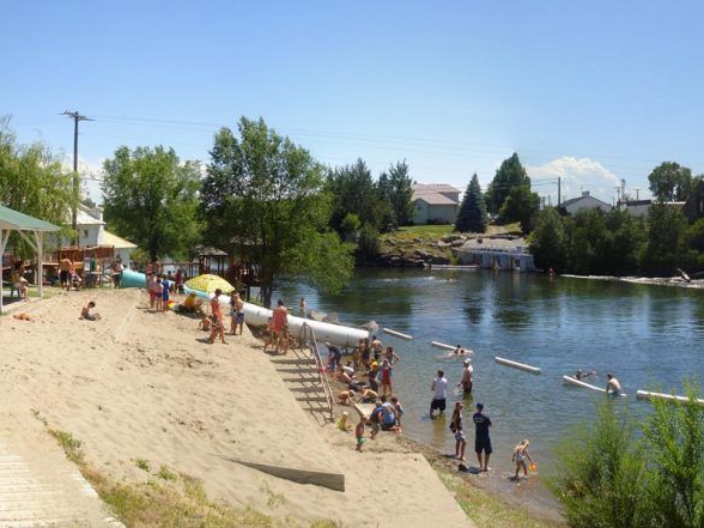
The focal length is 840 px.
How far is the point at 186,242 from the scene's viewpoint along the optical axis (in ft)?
187

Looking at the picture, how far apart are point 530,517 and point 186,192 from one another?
44.7 metres

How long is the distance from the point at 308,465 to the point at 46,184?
1031 inches

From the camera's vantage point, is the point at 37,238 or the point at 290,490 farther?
the point at 37,238

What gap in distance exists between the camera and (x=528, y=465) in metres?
20.1

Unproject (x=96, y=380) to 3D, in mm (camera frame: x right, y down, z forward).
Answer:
(-5215, 2384, 17752)

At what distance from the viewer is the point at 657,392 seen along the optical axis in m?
15.6

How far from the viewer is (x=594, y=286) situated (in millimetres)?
73857

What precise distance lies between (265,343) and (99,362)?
975 centimetres

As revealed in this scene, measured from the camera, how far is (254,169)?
4602 cm

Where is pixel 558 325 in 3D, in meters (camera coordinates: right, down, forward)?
(11.65, 3.45, 46.52)

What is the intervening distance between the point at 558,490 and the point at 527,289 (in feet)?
189

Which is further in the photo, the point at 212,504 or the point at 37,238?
the point at 37,238

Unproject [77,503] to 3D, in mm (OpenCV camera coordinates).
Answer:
(-3152, 2763, 9999)

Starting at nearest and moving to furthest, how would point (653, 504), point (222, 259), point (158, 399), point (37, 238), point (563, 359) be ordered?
point (653, 504), point (158, 399), point (37, 238), point (563, 359), point (222, 259)

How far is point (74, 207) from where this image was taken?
40458 millimetres

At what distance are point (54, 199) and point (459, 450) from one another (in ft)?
80.6

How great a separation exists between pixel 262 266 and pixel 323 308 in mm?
8086

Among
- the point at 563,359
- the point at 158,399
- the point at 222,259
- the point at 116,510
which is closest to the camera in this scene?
the point at 116,510

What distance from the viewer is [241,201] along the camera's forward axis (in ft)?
151

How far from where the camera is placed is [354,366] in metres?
32.1

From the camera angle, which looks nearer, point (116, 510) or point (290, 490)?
point (116, 510)

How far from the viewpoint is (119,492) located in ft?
36.0
